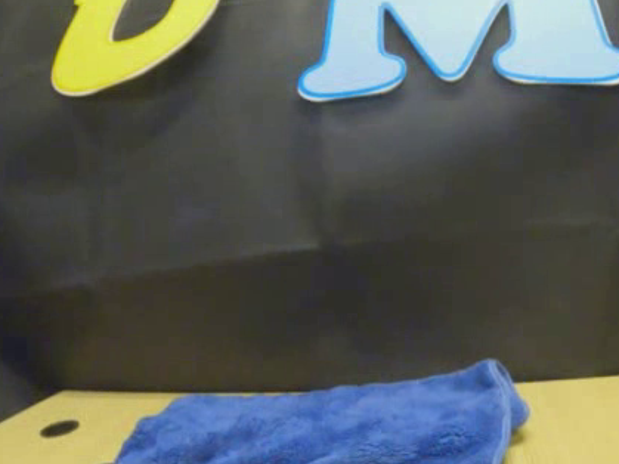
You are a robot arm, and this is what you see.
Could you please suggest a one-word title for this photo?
Towel

What's the range from the camera to the blue cloth at column 328, row 436 in inches?
13.9 inches.

How far into the scene is the spot at column 560, row 182, counting from the camera in inches?
18.7 inches.

Tell me which of the spot at column 272, row 414 and the spot at column 313, row 99 sits nearer to the lens.
The spot at column 272, row 414.

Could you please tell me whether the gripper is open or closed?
No gripper is visible in this photo, so I can't tell.

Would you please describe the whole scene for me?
A fuzzy blue cloth lies on a light wood-coloured surface that has a dark round spot near its left side. Behind it is a dark, slightly creased backdrop. Parts of a yellow letter-like shape and a light blue letter that looks like an M are visible along the top.

Now determine: the spot at column 408, row 12 or the spot at column 86, row 340, which is farther from the camera?
The spot at column 86, row 340.

